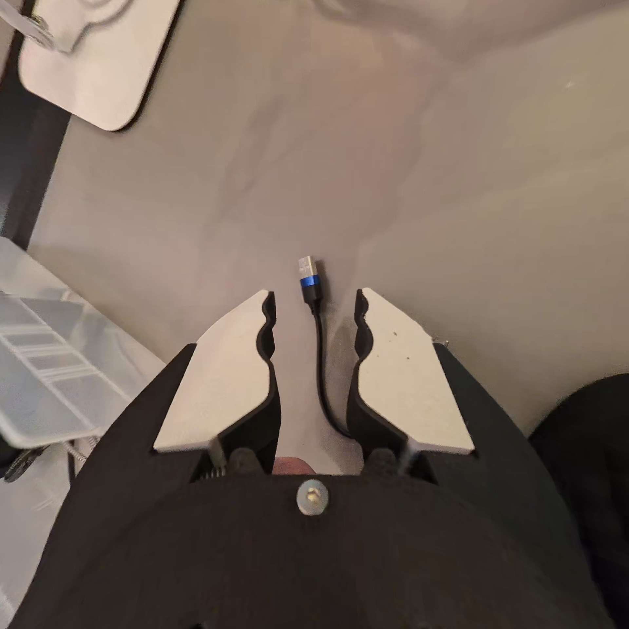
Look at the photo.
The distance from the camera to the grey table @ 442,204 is 5.9 in.
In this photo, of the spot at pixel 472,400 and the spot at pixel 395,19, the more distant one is the spot at pixel 395,19.
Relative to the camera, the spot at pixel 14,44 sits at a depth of 10.3 in.
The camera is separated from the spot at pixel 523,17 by 5.4 in.
